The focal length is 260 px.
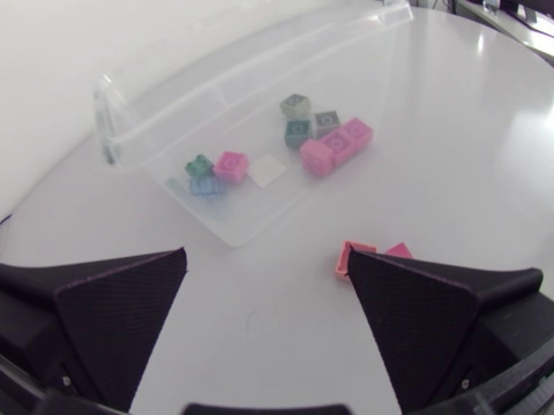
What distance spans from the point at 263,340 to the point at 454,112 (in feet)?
1.310

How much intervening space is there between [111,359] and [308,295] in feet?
0.632

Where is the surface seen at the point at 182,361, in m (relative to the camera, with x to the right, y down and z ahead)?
(-0.088, 0.151, 0.210)

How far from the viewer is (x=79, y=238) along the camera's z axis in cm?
32.2

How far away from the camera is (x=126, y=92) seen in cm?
22.6

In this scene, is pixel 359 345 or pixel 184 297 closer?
pixel 359 345

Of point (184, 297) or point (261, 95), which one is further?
point (184, 297)

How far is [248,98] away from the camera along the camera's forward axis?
0.135 m

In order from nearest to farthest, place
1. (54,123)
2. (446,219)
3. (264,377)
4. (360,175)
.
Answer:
(264,377) → (446,219) → (360,175) → (54,123)

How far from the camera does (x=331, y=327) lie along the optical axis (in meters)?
0.208

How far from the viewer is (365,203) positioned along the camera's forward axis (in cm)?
26.9

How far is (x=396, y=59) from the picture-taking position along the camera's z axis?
16.63 inches

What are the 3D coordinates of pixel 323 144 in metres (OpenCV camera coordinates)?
(0.046, -0.061, 0.247)

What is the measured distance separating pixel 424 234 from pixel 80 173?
0.586 meters

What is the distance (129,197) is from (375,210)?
333 mm

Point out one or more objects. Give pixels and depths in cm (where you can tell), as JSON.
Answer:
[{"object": "container", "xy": [242, 63], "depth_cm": 12.5}, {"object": "red bricks", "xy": [366, 250]}]

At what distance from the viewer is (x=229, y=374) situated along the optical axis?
199 millimetres

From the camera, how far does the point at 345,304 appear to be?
0.217m
